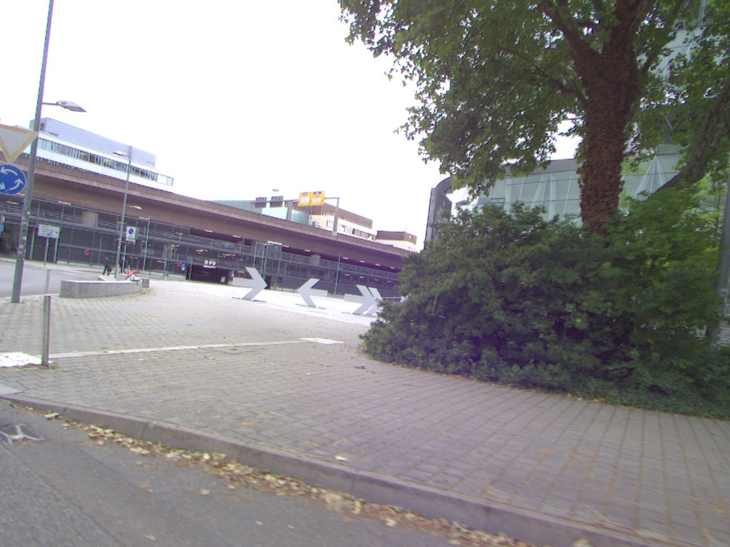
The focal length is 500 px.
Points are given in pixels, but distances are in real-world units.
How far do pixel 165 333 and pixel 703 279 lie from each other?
10558 millimetres

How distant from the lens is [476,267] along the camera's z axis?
10362mm

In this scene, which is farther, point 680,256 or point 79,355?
point 680,256

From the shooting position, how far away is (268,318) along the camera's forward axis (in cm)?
1755

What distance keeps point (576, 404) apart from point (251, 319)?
37.1 feet

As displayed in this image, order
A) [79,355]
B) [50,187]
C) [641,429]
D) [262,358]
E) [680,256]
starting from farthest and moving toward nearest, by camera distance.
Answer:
[50,187], [680,256], [262,358], [79,355], [641,429]

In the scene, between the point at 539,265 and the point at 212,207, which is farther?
the point at 212,207

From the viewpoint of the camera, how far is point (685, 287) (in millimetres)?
9301

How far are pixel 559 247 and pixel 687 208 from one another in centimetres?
260

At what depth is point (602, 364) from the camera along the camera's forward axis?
9.35m

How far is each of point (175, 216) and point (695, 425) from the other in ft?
261

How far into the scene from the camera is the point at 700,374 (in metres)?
9.30

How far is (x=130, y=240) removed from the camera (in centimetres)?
3767

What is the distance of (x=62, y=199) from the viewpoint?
67.6 meters

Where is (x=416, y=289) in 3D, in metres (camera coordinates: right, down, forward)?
(1.16, 0.35, 11.09)

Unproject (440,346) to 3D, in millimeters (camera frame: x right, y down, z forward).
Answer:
(1492, 1401, 9824)

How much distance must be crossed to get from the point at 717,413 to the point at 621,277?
8.97ft

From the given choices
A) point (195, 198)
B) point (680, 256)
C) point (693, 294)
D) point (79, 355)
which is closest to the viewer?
point (79, 355)

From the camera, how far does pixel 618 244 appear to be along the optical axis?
10.3 meters

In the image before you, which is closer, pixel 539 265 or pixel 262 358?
pixel 262 358

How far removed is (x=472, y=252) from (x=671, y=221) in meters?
3.89

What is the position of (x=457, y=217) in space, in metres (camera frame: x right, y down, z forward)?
(2.23, -1.27, 12.02)

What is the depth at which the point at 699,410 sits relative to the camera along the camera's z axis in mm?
8272
